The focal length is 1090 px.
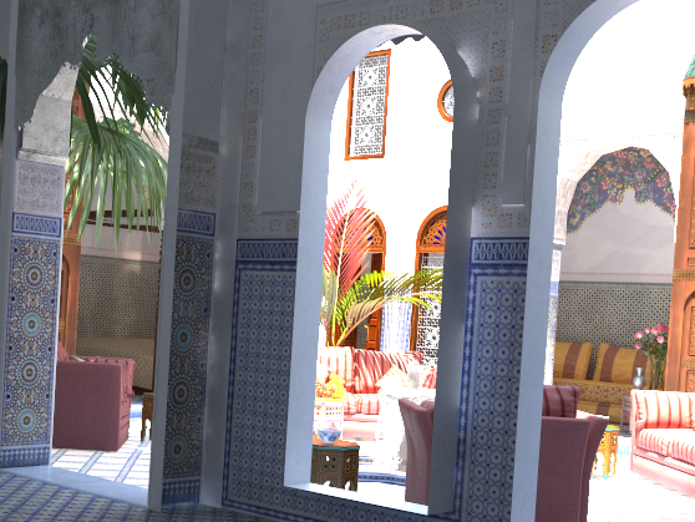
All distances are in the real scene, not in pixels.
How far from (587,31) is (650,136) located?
5.08m

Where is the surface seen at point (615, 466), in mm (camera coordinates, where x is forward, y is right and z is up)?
(6847, 1669, -1285)

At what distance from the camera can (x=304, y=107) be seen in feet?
14.0

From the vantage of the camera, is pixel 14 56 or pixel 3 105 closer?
pixel 14 56

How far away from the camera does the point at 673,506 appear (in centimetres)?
589

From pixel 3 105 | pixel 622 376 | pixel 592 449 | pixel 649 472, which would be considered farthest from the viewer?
pixel 622 376

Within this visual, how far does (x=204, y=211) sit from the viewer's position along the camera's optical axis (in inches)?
177

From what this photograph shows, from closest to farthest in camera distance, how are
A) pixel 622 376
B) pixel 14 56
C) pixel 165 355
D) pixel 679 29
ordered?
pixel 165 355 → pixel 14 56 → pixel 679 29 → pixel 622 376

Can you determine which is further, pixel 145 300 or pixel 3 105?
pixel 145 300

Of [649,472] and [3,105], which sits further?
[649,472]

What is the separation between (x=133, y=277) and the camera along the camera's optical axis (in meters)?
12.0

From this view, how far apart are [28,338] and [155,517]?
1.40 metres

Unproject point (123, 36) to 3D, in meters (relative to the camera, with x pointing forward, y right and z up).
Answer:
(4.55, -0.93, 0.92)

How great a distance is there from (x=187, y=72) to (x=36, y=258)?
4.31 feet

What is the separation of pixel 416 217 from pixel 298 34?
5.39 meters

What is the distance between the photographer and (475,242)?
3.73 metres

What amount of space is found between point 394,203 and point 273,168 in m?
5.48

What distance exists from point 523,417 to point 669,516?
8.12 ft

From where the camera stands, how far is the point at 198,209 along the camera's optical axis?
14.7ft

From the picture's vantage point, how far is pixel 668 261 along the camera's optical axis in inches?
417

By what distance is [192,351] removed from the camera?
14.6ft

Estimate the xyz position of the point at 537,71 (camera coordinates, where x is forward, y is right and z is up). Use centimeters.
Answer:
(364, 61, 61)

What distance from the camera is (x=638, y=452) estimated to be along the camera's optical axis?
701 centimetres
